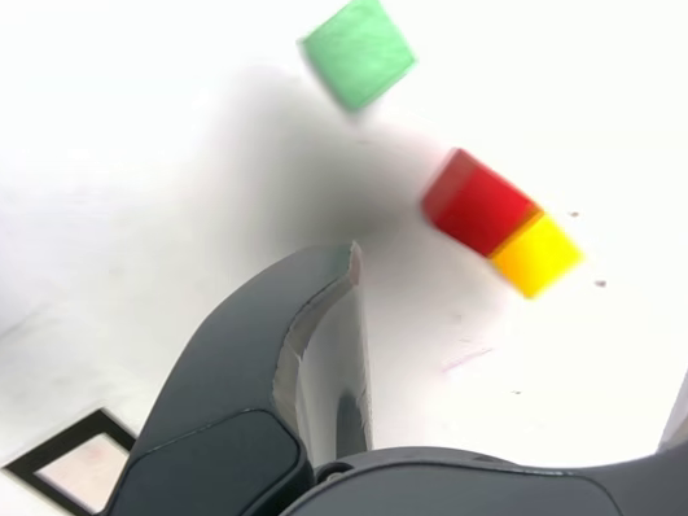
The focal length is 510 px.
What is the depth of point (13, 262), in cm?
30.7
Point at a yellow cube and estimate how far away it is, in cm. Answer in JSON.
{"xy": [535, 256], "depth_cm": 28.0}
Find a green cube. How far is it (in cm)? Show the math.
Location: (358, 49)
Endpoints: (322, 82), (395, 24)
Span in the image = sqrt((395 - 322)^2 + (82 - 24)^2) = 93 px
Real span ≈ 4.1 cm
Depth = focal length * real span / span in the image = 510 * 4.1 / 93 = 22.5 cm
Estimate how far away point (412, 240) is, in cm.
31.6
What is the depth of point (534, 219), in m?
0.269
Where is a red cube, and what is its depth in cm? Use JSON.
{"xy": [477, 201], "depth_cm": 26.2}
